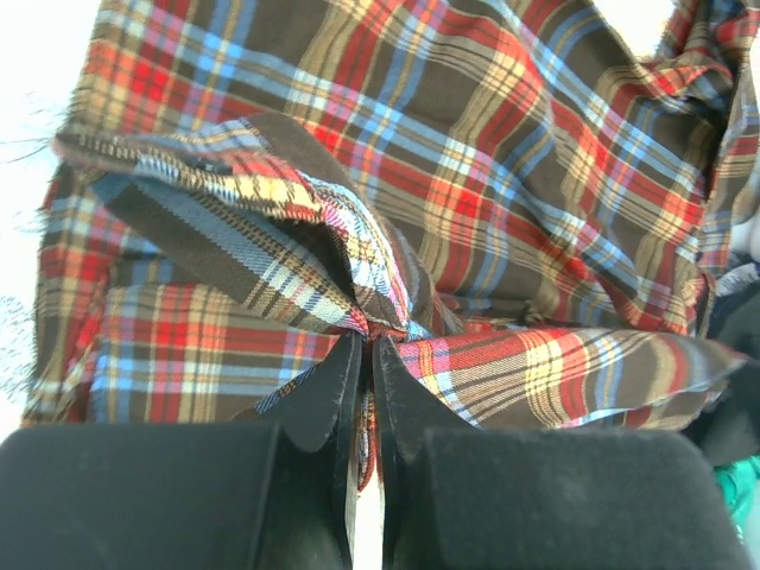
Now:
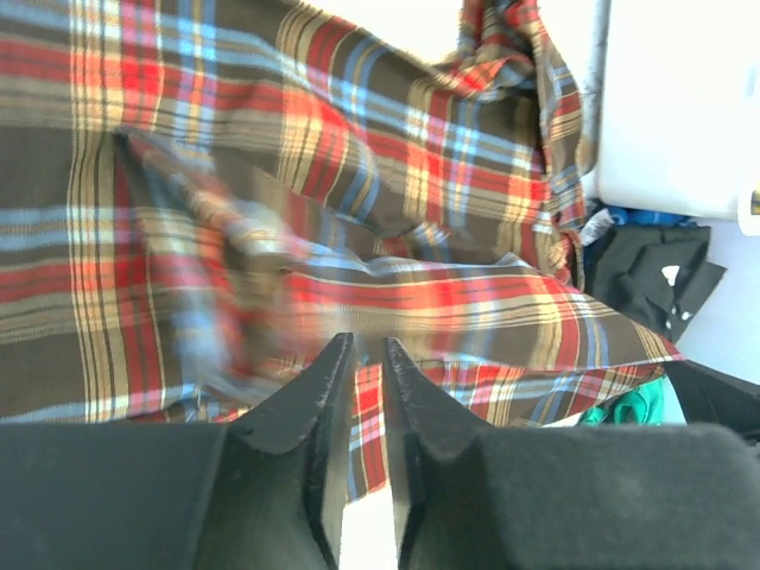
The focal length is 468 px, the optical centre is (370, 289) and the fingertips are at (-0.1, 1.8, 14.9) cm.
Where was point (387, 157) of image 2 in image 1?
[563, 129]
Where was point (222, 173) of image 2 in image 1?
[426, 86]
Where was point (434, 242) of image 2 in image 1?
[578, 229]
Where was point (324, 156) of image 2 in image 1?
[514, 102]
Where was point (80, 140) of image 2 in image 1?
[331, 15]
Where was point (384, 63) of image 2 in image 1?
[587, 42]
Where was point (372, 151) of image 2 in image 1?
[553, 117]
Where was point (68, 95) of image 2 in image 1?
out of view
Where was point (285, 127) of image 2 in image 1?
[492, 63]
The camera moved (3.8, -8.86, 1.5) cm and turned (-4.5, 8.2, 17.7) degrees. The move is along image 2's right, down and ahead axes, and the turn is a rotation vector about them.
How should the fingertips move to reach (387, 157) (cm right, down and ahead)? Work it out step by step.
Same point in image 1: (563, 129)
Lens distortion: small
Corrected for the turn = (563, 129) rotated by (4.5, -8.2, -17.7) degrees = (433, 53)
Disparity in y = 53 - 157 = -104 px
Pixels from centre = 53 - 289 = -236 px
Depth = (focal length × move down - pixels from centre × move ahead) / disparity = (468 × (-8.86) - (-236) × 1.5) / (-104) = (-4146.48 - (-354)) / (-104) = -3792.48 / (-104) = 36.5 cm
Right of the camera = (x - centre x) × depth / focal length = (387 - 370) × 36.5 / 468 = 1.3 cm
Down from the camera = (y - centre y) × depth / focal length = (157 - 289) × 36.5 / 468 = -10.3 cm
From the fingertips = (right, down, depth) - fingertips = (1.3, -10.3, 36.5) - (-0.1, 1.8, 14.9) = (1.4, -12.1, 21.6) cm
Is that point where the fingertips would close? no
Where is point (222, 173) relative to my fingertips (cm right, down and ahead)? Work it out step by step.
Same point in image 1: (426, 86)
Lens distortion: small
Corrected for the turn = (426, 86) rotated by (4.5, -8.2, -17.7) degrees = (288, 43)
Disparity in y = 43 - 173 = -130 px
Pixels from centre = 43 - 289 = -246 px
Depth = (focal length × move down - pixels from centre × move ahead) / disparity = (468 × (-8.86) - (-246) × 1.5) / (-130) = (-4146.48 - (-369)) / (-130) = -3777.48 / (-130) = 29.1 cm
Right of the camera = (x - centre x) × depth / focal length = (222 - 370) × 29.1 / 468 = -9.2 cm
Down from the camera = (y - centre y) × depth / focal length = (173 - 289) × 29.1 / 468 = -7.2 cm
From the fingertips = (right, down, depth) - fingertips = (-9.2, -7.2, 29.1) - (-0.1, 1.8, 14.9) = (-9.1, -9.0, 14.2) cm
Is that point where the fingertips would close? no
